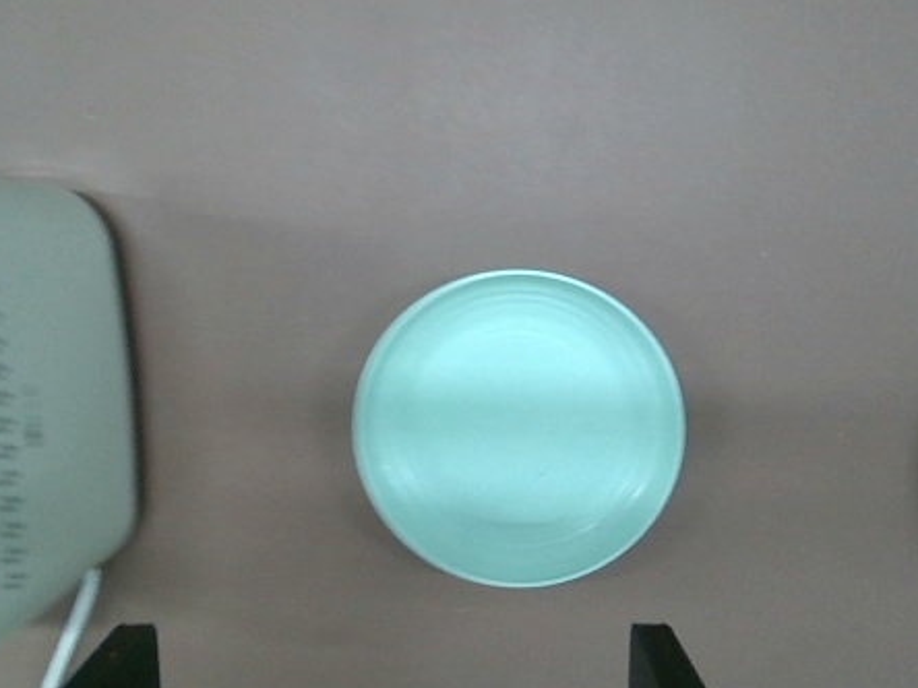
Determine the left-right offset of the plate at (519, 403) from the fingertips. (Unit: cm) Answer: right 5.5 centimeters
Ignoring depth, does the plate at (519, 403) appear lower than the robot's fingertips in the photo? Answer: no
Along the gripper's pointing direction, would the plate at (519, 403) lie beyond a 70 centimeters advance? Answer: no
